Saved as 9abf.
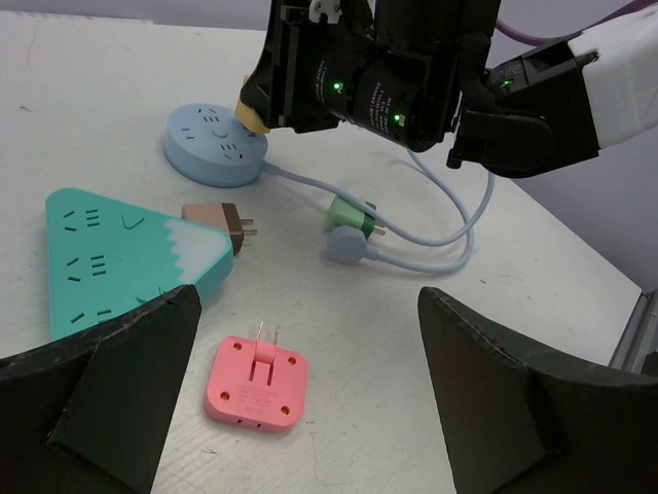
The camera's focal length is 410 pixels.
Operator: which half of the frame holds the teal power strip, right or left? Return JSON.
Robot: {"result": "left"}
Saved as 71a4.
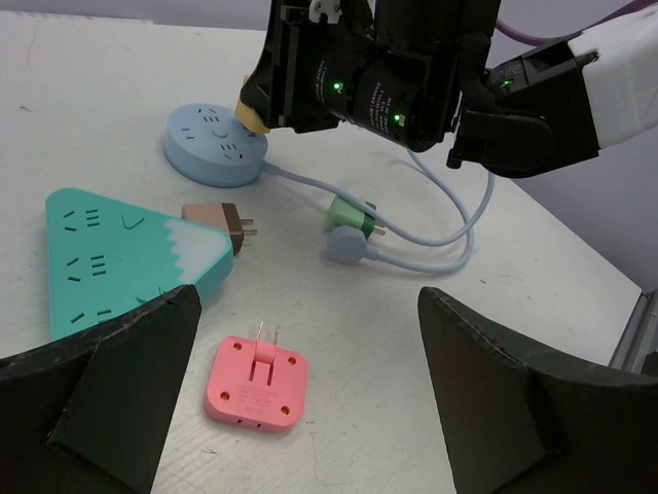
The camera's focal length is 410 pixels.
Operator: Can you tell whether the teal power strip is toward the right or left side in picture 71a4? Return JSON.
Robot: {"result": "left"}
